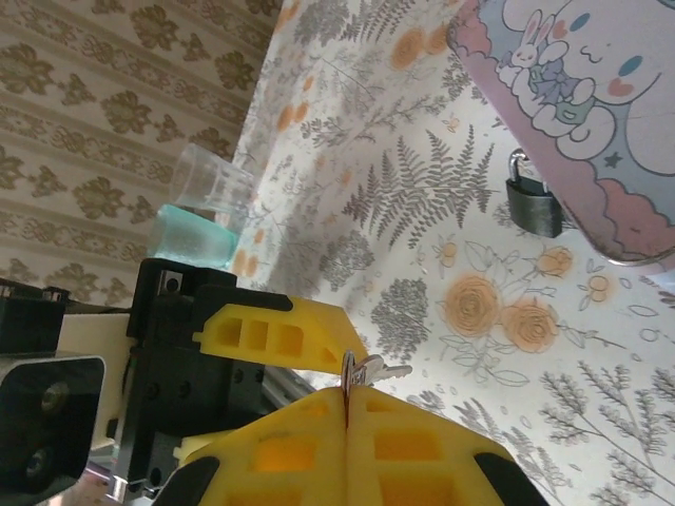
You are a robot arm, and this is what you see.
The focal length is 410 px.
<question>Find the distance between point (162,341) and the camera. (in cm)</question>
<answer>16.4 centimeters.</answer>
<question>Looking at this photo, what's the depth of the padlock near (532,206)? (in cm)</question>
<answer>21.9 centimeters.</answer>
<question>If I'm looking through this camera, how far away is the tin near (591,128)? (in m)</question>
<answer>0.156 meters.</answer>
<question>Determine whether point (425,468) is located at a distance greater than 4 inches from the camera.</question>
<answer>No.</answer>
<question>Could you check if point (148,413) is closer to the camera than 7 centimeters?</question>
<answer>No.</answer>
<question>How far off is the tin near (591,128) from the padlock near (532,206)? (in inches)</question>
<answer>2.7 inches.</answer>
